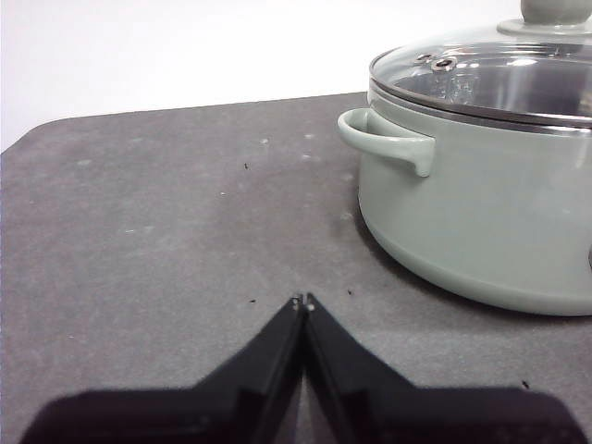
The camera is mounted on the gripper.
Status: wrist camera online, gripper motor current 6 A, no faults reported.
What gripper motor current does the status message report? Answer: 6 A
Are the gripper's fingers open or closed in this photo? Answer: Closed, tips together
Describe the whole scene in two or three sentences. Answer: A pale grey-green pot with a clear lid sits on the right side of a dark grey surface. The rest of the surface is mostly bare apart from a few small dark specks, and the background is plain white. Black gripper fingers reach in from the bottom edge.
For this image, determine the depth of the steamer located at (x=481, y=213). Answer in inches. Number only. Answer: 9.5
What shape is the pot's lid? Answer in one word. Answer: Round
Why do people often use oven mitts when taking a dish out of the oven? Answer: They protect the hands from being burned by the hot dish.
